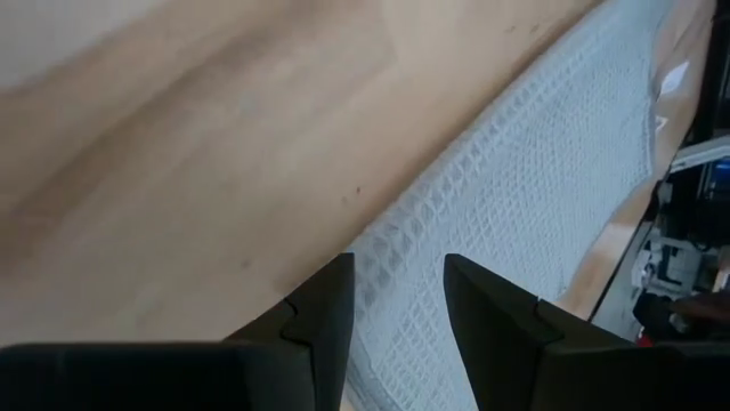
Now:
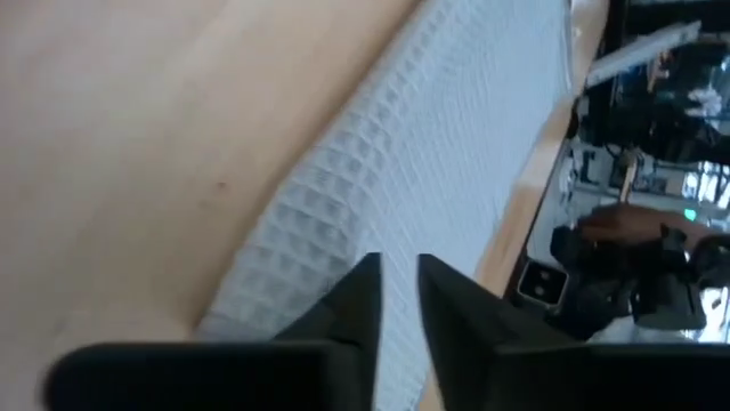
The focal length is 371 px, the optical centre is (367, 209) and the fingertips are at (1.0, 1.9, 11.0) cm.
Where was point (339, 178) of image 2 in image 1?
[425, 204]
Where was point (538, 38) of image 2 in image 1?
[621, 119]
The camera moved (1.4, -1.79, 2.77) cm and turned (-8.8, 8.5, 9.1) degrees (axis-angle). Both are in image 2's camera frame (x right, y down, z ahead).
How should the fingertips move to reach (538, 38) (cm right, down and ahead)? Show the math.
Match in image 1: (621, 119)
Lens distortion: small
Without the rotation = (621, 119) rotated by (8.8, -8.5, -9.1) degrees = (538, 32)
Shift in y = 32 - 38 = -6 px, too small to triangulate
Depth by eye ≈ 27.8 cm
Right of the camera ≈ 13.0 cm
Down from the camera ≈ -13.0 cm
From the fingertips = (right, down, depth) - fingertips = (13.0, -13.0, 27.8) - (1.0, 1.9, 11.0) = (12.0, -14.9, 16.8) cm
Is that point where the fingertips would close? no
